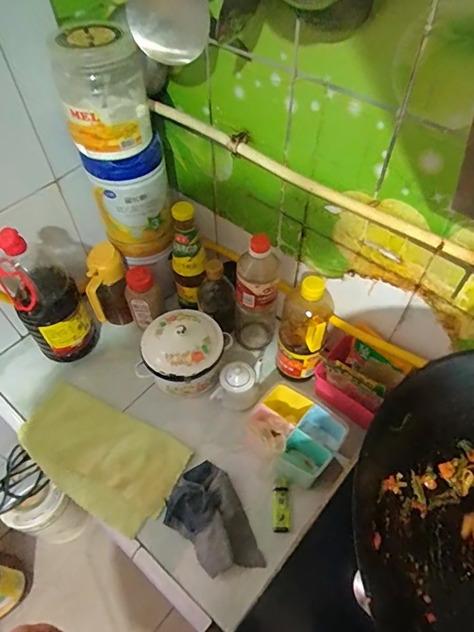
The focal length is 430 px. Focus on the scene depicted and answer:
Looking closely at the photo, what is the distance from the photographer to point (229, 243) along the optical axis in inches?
38.63

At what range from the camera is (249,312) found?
2.607 feet

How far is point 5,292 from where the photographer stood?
2.570ft

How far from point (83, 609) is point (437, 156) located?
4.249 feet

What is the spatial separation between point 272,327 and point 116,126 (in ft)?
1.462

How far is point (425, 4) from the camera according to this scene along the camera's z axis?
0.414m

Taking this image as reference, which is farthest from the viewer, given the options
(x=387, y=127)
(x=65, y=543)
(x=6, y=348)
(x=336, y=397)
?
(x=65, y=543)

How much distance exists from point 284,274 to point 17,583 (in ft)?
3.310

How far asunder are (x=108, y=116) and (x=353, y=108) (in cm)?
35.4

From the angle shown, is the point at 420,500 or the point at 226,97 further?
the point at 226,97

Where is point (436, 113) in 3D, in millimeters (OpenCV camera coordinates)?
(213, -215, 459)

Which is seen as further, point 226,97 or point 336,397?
point 336,397

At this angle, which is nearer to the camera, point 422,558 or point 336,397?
point 422,558

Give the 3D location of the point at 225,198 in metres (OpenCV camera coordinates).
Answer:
(-0.021, -0.213, 0.782)

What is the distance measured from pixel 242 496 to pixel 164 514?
0.130 m

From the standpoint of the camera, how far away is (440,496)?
383 millimetres

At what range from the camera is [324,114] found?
55.6 cm

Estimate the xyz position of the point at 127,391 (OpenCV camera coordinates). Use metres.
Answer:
(-0.213, 0.147, 0.826)

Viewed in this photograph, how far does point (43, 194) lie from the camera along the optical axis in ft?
2.584

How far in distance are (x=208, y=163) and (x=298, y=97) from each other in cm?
25.8

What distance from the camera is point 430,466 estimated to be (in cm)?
38.9

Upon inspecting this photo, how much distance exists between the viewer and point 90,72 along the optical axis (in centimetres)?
61.2

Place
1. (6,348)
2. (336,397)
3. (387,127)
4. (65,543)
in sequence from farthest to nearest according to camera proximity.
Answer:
(65,543) > (6,348) > (336,397) > (387,127)
